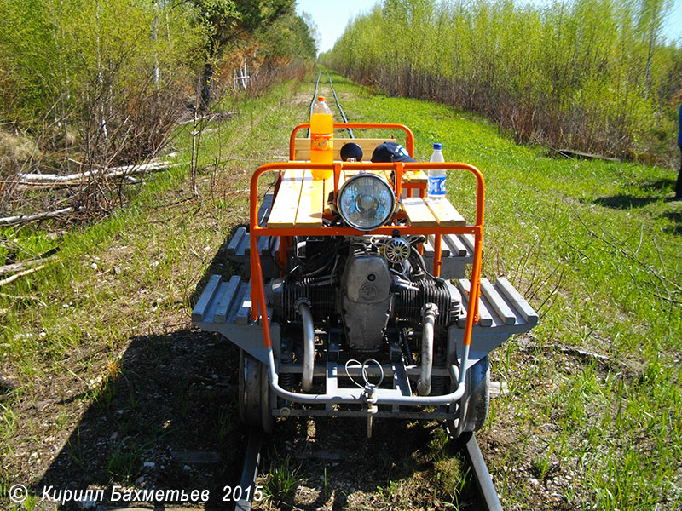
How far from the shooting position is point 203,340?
180 inches

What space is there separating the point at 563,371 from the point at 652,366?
648 mm

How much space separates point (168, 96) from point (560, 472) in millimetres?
8377

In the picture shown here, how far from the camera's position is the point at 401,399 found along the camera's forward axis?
2947mm

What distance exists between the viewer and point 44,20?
8.14 meters

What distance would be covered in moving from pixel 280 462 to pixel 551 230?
5.39m

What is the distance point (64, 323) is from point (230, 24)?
57.2 ft

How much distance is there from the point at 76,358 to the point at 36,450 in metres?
1.03

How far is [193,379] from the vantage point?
4051mm

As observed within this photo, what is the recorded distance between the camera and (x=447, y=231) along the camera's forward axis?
2.99m

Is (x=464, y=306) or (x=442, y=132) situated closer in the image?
(x=464, y=306)

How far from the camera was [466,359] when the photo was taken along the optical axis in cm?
312

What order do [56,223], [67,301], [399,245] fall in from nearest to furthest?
[399,245] < [67,301] < [56,223]

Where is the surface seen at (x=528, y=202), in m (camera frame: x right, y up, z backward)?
(3.00, 0.85, -8.73)

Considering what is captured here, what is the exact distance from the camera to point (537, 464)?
129 inches

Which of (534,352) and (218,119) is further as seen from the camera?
(218,119)

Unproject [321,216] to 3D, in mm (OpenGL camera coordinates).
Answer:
(-106, 214, -3010)

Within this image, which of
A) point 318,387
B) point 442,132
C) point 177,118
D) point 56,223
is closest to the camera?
point 318,387

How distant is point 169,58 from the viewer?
10.5 metres

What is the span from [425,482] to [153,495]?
1543mm

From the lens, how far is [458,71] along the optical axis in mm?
25141

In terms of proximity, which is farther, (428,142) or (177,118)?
(428,142)

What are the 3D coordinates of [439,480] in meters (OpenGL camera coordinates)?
(0.57, -1.31, -3.16)
